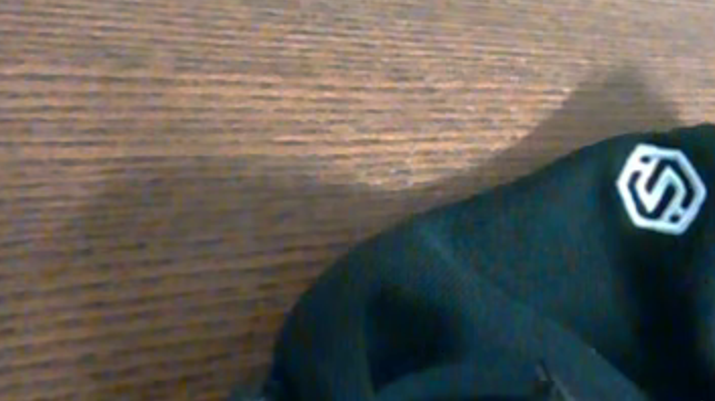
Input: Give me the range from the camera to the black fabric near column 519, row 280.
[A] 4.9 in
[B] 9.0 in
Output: [A] 4.9 in
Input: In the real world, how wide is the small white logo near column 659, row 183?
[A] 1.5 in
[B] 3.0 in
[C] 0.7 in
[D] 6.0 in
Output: [C] 0.7 in
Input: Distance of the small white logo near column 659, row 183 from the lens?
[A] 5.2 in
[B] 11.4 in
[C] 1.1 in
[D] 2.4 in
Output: [A] 5.2 in
